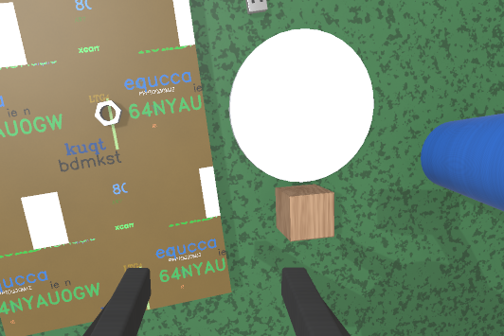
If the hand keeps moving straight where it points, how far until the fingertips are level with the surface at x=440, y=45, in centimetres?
Approximately 13.7 centimeters.
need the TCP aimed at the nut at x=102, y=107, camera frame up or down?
Up.
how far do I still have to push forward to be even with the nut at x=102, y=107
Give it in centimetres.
Approximately 8.2 centimeters.
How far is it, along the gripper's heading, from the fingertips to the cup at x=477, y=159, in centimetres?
Approximately 8.3 centimeters.
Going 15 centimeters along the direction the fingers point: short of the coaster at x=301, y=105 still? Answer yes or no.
No.
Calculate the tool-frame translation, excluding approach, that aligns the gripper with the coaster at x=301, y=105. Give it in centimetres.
Right: 5.8 centimeters / up: 6.2 centimeters.
